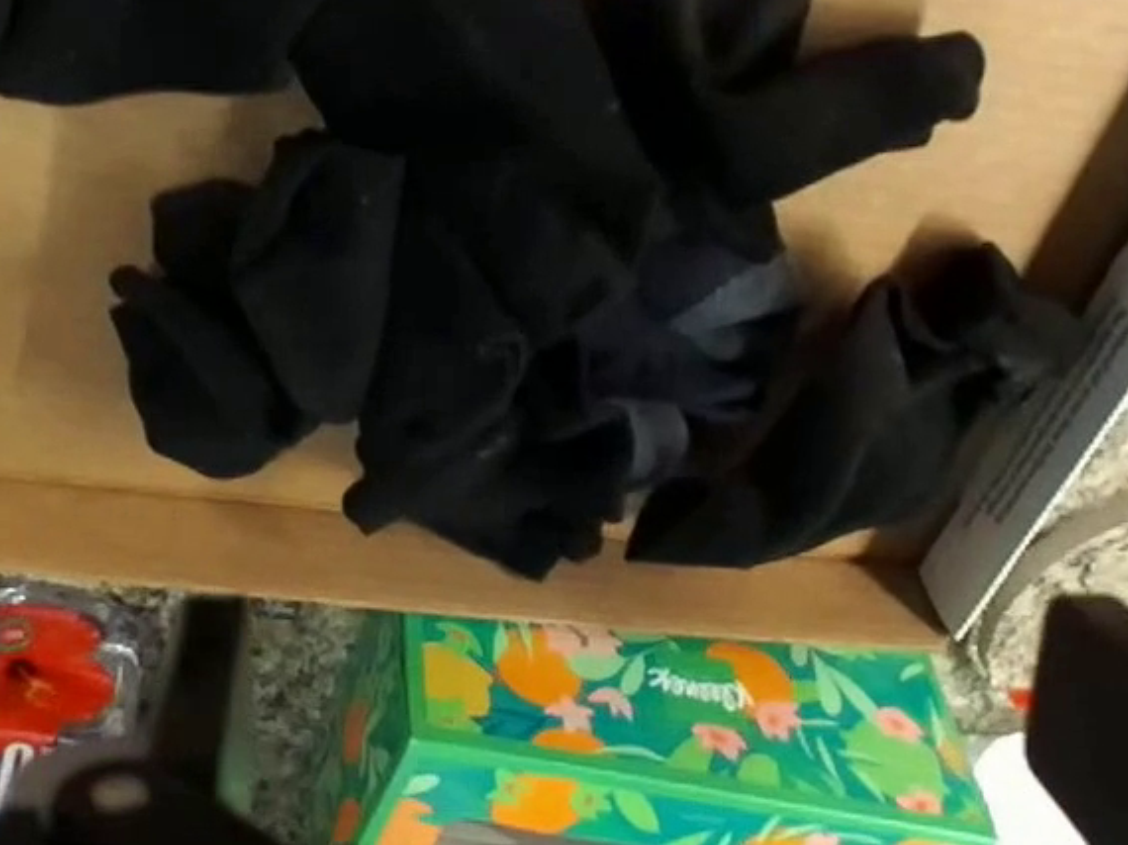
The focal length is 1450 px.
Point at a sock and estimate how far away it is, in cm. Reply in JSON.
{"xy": [756, 119], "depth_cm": 36.3}
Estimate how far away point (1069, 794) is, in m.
0.15
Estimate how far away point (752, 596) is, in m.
0.52
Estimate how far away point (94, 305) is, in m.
0.45
